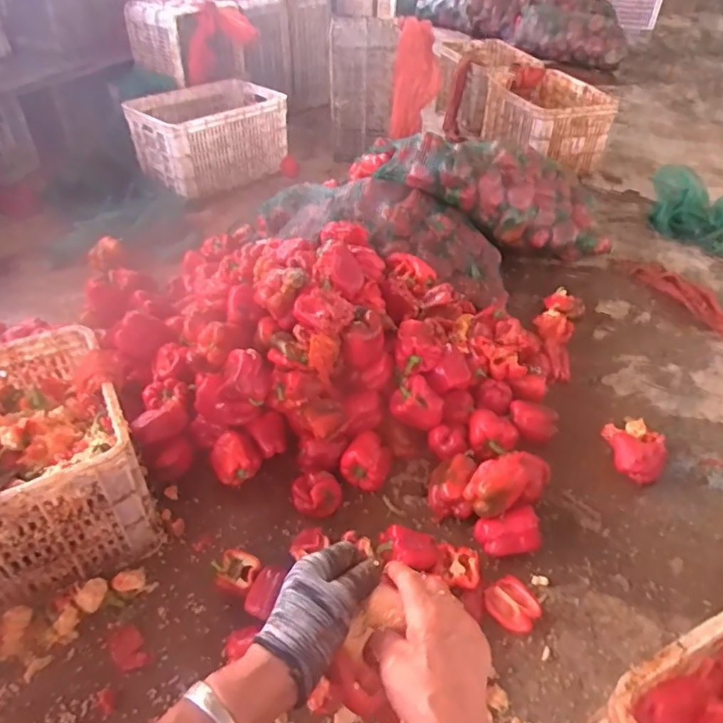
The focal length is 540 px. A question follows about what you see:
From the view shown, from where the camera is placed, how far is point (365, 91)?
90.68 inches

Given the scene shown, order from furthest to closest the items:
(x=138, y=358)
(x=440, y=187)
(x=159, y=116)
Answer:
(x=159, y=116), (x=440, y=187), (x=138, y=358)

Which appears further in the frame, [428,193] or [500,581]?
[428,193]

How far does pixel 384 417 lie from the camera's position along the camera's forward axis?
117.7cm

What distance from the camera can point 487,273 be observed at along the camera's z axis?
158.8 cm

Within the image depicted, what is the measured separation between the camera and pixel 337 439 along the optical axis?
3.681 feet

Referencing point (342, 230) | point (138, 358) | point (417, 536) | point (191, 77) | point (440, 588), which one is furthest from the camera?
point (191, 77)

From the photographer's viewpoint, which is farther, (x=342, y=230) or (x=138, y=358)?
(x=342, y=230)

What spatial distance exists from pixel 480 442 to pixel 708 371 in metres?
0.757

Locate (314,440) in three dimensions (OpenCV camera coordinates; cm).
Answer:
(-9.6, 15.9, 110.1)

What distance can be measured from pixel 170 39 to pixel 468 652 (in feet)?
8.457

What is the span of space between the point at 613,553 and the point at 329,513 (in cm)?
54.5

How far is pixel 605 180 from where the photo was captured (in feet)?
7.832

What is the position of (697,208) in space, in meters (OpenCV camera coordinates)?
(1.252, -0.572, 2.032)

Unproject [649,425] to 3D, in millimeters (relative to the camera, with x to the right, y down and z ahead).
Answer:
(673, 149, 1274)

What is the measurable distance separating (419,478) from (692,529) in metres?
0.549

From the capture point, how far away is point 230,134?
210.2 cm

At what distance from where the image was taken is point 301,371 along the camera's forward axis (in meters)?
1.086

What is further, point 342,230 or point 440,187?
point 440,187

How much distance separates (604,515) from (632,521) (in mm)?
55

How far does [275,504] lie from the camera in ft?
3.631

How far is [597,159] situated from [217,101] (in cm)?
165.6

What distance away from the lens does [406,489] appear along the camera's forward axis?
1106 millimetres
